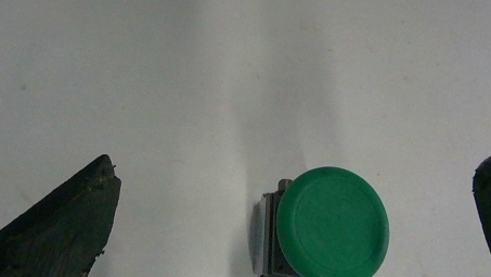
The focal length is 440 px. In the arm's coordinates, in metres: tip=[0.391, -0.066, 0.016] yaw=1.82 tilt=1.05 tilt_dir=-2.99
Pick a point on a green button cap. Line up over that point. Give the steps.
Green button cap: pixel (337, 226)
Spot straight below the gripper: (235, 246)
Gap right in the picture ≈ 0.023 m
Gap up in the picture ≈ -0.004 m
Picture right, in the arm's axes = (cos(yaw), sin(yaw)) = (cos(1.82), sin(1.82)) = (-0.247, 0.969)
Picture up, in the arm's axes = (-sin(yaw), cos(yaw)) = (-0.969, -0.247)
Move = gap right · picture right + gap up · picture up = 0.023 · (-0.247, 0.969) + (-0.004) · (-0.969, -0.247) = (-0.002, 0.023) m
Goal = tip + move = (0.391, -0.066) + (-0.002, 0.023) = (0.389, -0.043) m
Distance to move = √((-0.002)² + 0.023²) = 0.023 m
Already lined up (within 0.02 m)? 0.023 ≥ 0.02, so no
